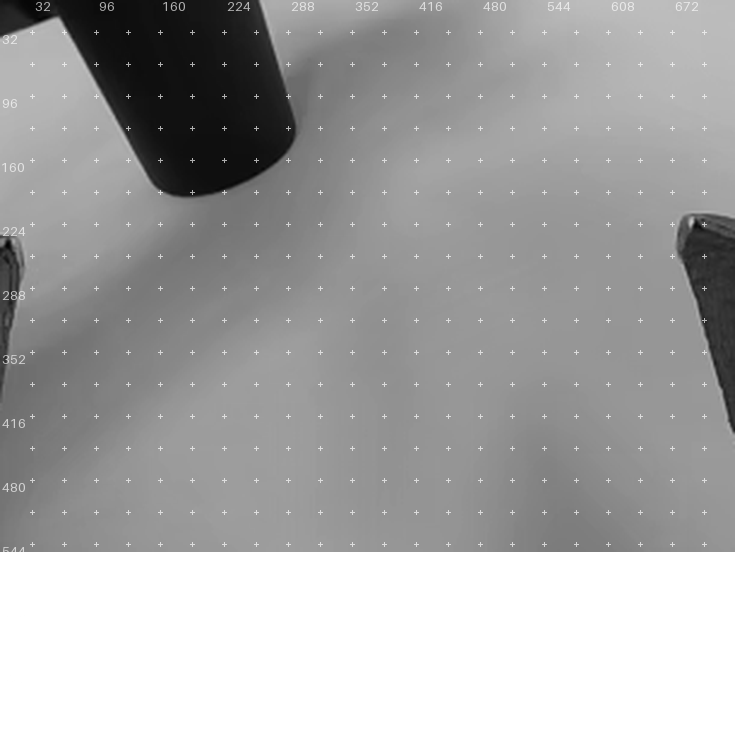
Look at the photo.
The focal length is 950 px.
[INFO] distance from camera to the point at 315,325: 256 mm.
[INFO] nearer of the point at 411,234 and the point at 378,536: The point at 378,536.
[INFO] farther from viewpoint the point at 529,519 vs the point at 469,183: The point at 469,183.
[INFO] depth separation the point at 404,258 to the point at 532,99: 52 mm.
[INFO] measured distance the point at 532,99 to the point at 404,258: 87 mm.
